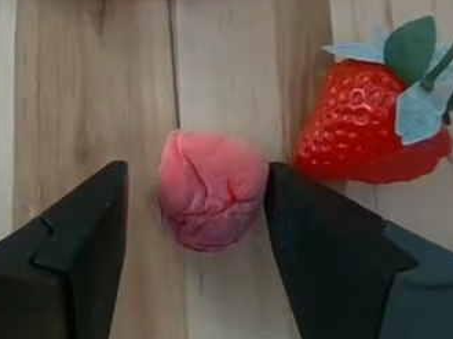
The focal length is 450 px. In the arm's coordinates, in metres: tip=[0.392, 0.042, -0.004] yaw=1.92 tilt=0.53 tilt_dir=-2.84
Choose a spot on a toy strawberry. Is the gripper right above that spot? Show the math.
Toy strawberry: pixel (386, 102)
Spot straight below the gripper: (205, 184)
Offset right in the image ≈ 0.038 m
Offset up in the image ≈ 0.018 m
Image right, in the arm's axes = (cos(yaw), sin(yaw)) = (cos(1.92), sin(1.92)) = (-0.342, 0.940)
Image up, in the arm's axes = (-sin(yaw), cos(yaw)) = (-0.940, -0.342)
Move = offset right × image right + offset up × image up = 0.038 × (-0.342, 0.940) + 0.018 × (-0.940, -0.342) = (-0.030, 0.030) m
Target = tip + move = (0.392, 0.042) + (-0.030, 0.030) = (0.362, 0.072) m
Length of the move = √((-0.030)² + 0.030²) = 0.042 m
Lined up (within 0.02 m)? 0.042 ≥ 0.02, so no
